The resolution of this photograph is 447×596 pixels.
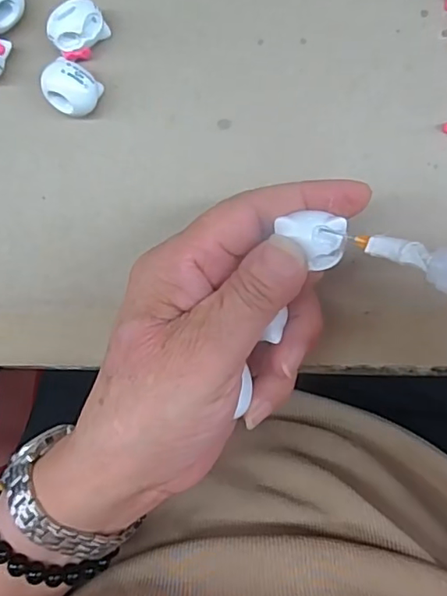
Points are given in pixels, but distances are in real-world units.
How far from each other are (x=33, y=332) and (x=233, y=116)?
5.64 inches

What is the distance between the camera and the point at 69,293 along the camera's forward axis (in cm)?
26.0

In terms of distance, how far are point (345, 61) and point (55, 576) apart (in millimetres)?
256

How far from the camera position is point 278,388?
0.216 meters

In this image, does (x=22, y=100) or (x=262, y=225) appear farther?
(x=22, y=100)

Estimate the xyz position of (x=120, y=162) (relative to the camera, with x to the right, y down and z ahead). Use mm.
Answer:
(-50, -66, 252)

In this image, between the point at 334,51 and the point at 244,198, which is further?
the point at 334,51

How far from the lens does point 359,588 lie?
239mm

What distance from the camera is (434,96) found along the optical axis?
243mm

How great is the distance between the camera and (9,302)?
10.32 inches

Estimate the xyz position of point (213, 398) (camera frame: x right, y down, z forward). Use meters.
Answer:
(-0.004, 0.033, 0.184)

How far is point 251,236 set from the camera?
198 mm

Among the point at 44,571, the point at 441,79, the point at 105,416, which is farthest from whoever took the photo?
the point at 441,79

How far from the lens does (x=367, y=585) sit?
0.242m

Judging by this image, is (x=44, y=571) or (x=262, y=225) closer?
(x=262, y=225)

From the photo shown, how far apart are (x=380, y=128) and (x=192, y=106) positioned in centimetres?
8.8

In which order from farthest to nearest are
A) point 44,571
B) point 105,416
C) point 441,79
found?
point 441,79, point 44,571, point 105,416

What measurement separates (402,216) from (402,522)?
0.525 feet

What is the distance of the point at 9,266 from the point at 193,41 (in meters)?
0.140

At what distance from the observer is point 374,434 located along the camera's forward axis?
0.335m

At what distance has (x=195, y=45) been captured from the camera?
0.817 feet

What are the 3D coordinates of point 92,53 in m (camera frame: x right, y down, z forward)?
(-0.063, -0.117, 0.247)

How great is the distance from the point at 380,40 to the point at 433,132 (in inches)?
1.94
